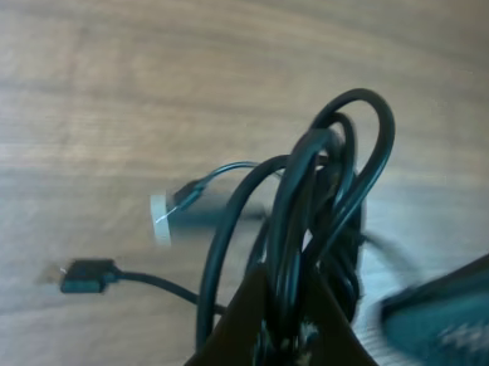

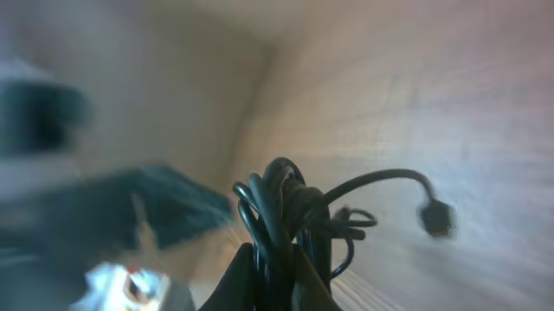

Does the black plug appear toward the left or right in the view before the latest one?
left
